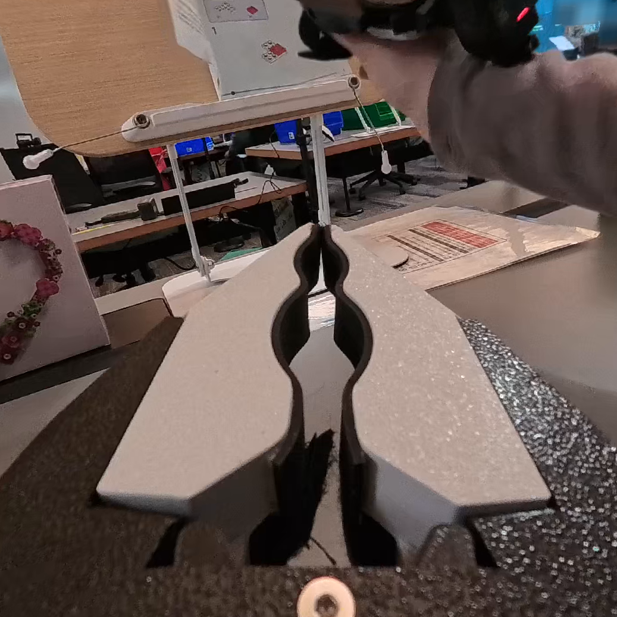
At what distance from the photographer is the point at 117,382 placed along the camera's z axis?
8.3cm

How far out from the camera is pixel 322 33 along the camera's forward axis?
11.43 inches

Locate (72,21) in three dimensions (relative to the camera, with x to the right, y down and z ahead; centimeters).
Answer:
(-18.1, -22.3, 36.1)

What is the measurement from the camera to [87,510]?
65 millimetres

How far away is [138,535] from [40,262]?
0.359m

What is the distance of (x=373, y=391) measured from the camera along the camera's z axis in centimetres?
8.1

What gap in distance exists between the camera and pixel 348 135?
198.7 centimetres

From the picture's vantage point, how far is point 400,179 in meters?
4.813

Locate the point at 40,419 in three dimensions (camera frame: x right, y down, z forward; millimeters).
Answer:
(-171, 70, 319)

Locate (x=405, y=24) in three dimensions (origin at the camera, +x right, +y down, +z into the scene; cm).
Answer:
(5.0, -14.5, 23.2)

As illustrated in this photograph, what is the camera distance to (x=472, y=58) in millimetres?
240

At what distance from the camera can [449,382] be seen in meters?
0.082

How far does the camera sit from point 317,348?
0.332 metres
